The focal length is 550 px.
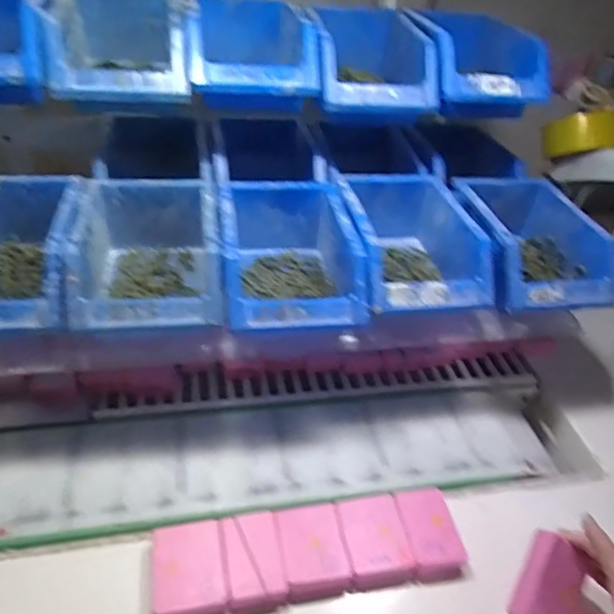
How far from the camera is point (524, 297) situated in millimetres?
517

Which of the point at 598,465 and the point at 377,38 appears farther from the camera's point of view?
the point at 377,38

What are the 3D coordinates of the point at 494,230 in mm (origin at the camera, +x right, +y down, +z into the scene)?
(184, -75, 538)

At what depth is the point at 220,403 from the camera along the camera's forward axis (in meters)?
0.576

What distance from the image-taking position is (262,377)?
0.609 m

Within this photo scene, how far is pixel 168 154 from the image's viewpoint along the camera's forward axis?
2.393 ft

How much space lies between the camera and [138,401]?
571 millimetres

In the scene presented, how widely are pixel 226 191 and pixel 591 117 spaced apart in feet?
1.567

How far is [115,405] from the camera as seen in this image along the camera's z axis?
0.565 meters

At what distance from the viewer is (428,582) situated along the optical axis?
0.431 meters

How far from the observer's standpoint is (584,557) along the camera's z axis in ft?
1.309

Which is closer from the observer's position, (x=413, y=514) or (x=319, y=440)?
(x=413, y=514)

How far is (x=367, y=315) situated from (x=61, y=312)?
250 millimetres

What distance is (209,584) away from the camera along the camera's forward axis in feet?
1.337

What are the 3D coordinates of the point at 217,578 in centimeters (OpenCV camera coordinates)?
(-6.8, 20.6, 41.0)

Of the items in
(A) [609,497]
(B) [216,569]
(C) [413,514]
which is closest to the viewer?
(B) [216,569]

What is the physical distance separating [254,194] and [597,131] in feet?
1.481

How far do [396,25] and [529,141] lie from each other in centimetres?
26.7

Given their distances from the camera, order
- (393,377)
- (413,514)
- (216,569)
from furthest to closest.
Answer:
(393,377) → (413,514) → (216,569)

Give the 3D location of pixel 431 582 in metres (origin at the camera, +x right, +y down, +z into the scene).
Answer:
(0.100, 0.223, 0.431)

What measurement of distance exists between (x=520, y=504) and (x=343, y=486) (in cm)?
16.4

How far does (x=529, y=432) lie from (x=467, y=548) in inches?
7.03

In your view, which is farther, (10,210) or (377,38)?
(377,38)
